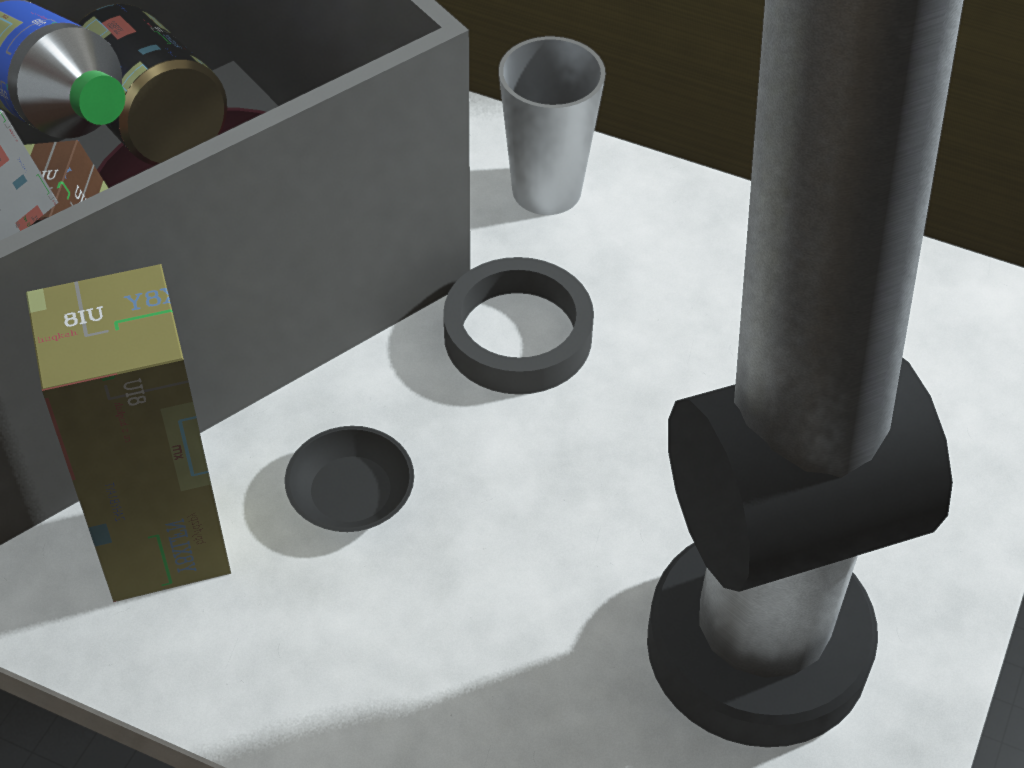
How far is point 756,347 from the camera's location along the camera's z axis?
0.743 metres

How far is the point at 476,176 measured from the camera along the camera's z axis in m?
1.204

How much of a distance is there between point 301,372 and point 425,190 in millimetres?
147

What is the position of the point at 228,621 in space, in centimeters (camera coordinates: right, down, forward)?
(-16.6, 13.9, 97.3)

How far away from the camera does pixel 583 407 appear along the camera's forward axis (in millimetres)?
1075

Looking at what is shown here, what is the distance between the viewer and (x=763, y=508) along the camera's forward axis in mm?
768

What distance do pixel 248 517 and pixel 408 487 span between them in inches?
3.95

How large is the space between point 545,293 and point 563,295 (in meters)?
0.018

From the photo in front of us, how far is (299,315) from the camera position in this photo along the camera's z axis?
1.043 meters

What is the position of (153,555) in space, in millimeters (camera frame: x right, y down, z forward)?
(-206, 99, 955)

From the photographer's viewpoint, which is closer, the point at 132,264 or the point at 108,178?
the point at 132,264

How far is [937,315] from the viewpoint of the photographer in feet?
3.700

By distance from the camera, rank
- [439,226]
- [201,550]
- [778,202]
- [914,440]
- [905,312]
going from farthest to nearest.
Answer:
[439,226]
[201,550]
[914,440]
[905,312]
[778,202]

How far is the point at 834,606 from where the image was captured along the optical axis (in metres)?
0.877

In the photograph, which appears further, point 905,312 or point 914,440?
point 914,440

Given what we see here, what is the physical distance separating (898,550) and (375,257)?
372 mm

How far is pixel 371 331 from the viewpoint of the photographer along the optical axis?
1104mm
